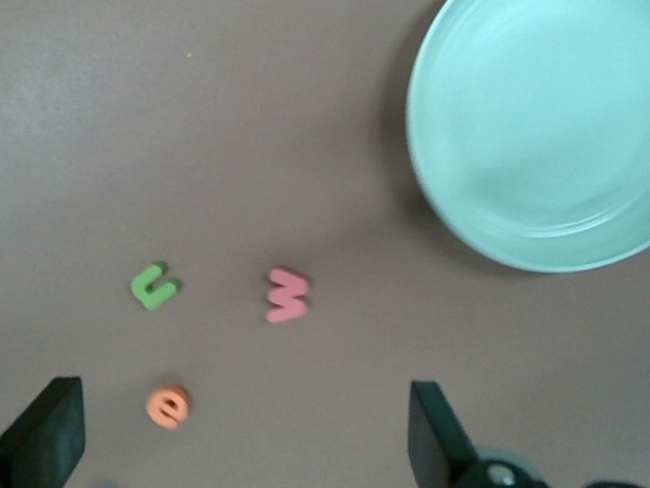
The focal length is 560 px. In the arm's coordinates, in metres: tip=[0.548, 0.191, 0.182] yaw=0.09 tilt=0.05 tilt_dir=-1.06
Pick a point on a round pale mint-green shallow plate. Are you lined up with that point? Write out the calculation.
Round pale mint-green shallow plate: at (576, 89)
Going straight down, the gripper lands at: (261, 239)
Gap right in the image: about 0.194 m
Gap up in the image: about 0.090 m
Image right, in the arm's axes = (cos(yaw), sin(yaw)) = (cos(0.09), sin(0.09)) = (0.996, 0.090)
Image up, in the arm's axes = (-sin(yaw), cos(yaw)) = (-0.090, 0.996)
Move = gap right * image right + gap up * image up = 0.194 * (0.996, 0.090) + 0.090 * (-0.090, 0.996) = (0.185, 0.107) m
New position = tip + move = (0.548, 0.191) + (0.185, 0.107) = (0.733, 0.298) m
Length of the move = sqrt(0.185^2 + 0.107^2) = 0.214 m
Lined up (within 0.02 m)? 0.214 >= 0.02, so no
